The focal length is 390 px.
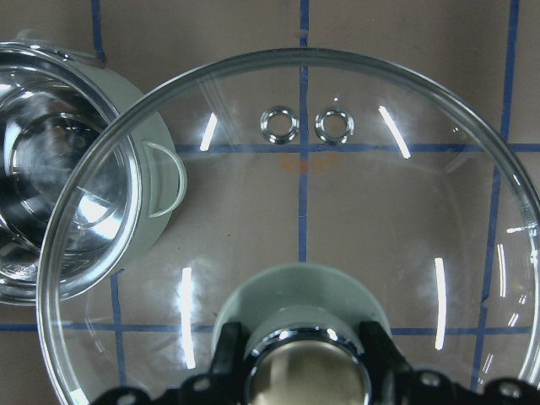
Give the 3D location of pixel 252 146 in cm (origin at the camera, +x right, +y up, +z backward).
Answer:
(-2.7, 6.5, -47.1)

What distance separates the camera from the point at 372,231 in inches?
19.09

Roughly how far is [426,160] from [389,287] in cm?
16.5

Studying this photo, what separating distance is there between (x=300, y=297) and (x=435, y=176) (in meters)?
0.373

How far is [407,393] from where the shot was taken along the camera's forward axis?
10.6 centimetres

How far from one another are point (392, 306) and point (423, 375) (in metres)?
0.414

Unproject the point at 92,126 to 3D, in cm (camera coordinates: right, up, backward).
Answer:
(-20.2, 8.1, -42.9)

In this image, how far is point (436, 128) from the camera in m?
0.458

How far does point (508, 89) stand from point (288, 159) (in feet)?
0.877

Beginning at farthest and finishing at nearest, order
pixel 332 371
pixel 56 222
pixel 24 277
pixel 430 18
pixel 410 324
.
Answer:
pixel 410 324 → pixel 430 18 → pixel 24 277 → pixel 56 222 → pixel 332 371

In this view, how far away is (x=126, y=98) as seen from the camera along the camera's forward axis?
1.257 feet

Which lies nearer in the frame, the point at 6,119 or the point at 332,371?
the point at 332,371

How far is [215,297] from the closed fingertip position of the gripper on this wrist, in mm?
364

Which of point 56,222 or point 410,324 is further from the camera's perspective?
point 410,324

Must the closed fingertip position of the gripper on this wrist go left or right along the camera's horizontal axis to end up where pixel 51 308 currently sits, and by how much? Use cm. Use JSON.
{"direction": "left", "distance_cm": 11.7}

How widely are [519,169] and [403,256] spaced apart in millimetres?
325

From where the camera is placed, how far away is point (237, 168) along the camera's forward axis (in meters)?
0.477

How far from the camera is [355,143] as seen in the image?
18.36 inches

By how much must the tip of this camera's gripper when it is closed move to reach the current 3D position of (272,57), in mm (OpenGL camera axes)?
(-12, 123, -12)

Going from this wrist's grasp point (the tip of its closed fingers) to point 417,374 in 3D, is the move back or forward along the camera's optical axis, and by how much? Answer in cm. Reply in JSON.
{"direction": "back", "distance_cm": 4.7}

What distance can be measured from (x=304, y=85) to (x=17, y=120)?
1.054 feet

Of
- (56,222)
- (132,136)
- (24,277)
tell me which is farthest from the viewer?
(24,277)

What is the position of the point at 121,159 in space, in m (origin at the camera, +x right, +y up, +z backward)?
(-0.142, 0.037, -0.361)

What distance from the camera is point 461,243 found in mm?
483

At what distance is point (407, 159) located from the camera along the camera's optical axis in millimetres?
467

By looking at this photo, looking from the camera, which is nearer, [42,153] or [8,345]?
[42,153]

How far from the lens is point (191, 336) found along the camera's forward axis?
0.518 m
